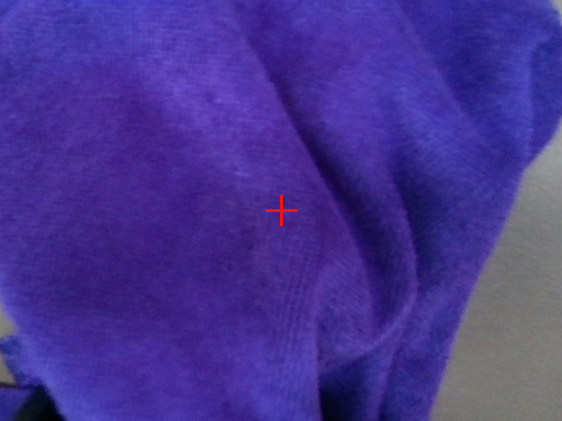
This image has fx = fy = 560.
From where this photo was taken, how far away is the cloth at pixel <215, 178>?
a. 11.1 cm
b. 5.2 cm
a
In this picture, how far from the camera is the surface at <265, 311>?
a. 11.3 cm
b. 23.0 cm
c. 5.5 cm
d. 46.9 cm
a
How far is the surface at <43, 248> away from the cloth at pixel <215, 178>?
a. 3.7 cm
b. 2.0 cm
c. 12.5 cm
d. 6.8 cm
a
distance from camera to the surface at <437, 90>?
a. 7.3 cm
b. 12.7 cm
b
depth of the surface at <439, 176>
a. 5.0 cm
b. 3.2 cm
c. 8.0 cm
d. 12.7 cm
d
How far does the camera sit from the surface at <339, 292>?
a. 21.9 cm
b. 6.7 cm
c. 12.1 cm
c
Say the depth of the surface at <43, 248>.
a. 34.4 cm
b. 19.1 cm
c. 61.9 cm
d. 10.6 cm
d
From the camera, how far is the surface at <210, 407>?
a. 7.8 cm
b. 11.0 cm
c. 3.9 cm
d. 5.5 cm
b
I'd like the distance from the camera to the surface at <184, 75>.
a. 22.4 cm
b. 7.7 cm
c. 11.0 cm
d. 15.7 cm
c
